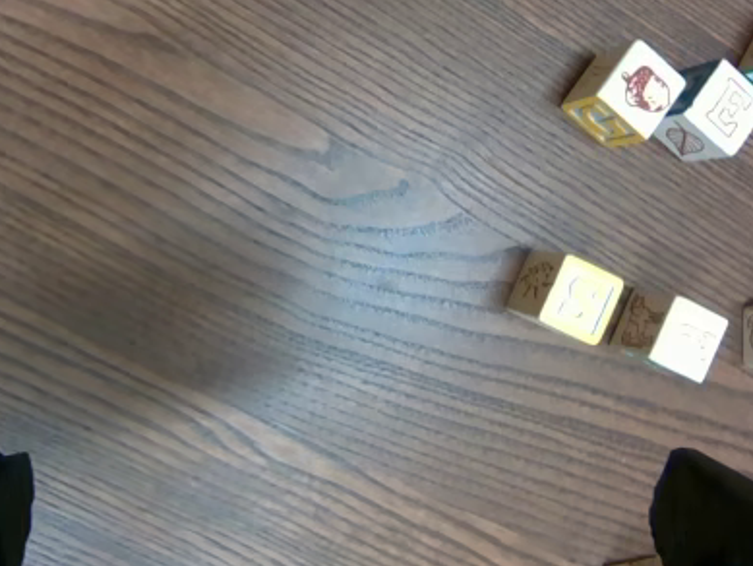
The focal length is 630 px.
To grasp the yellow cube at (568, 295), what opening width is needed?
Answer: Approx. 4.1 cm
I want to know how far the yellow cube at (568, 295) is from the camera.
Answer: Approx. 26.1 cm
